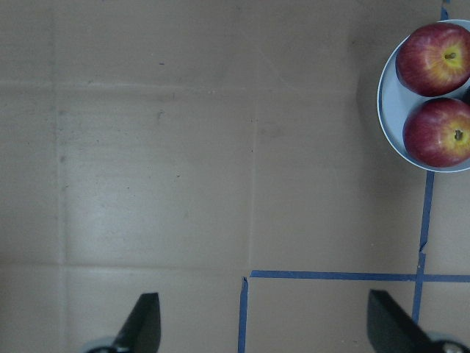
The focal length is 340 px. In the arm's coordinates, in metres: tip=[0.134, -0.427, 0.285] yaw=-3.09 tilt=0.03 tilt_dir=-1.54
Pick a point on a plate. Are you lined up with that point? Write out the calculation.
Plate: pixel (397, 101)
Going straight down, the gripper lands at: (246, 208)
Gap right in the image ≈ 0.191 m
Gap up in the image ≈ 0.133 m
Image right, in the arm's axes = (cos(yaw), sin(yaw)) = (cos(-3.09), sin(-3.09)) = (-0.999, -0.052)
Image up, in the arm's axes = (-sin(yaw), cos(yaw)) = (0.052, -0.999)
Move = gap right × image right + gap up × image up = 0.191 × (-0.999, -0.052) + 0.133 × (0.052, -0.999) = (-0.184, -0.143) m
Goal = tip + move = (0.134, -0.427) + (-0.184, -0.143) = (-0.050, -0.570) m
Distance to move = √((-0.184)² + (-0.143)²) = 0.233 m
Lined up (within 0.02 m)? 0.233 ≥ 0.02, so no
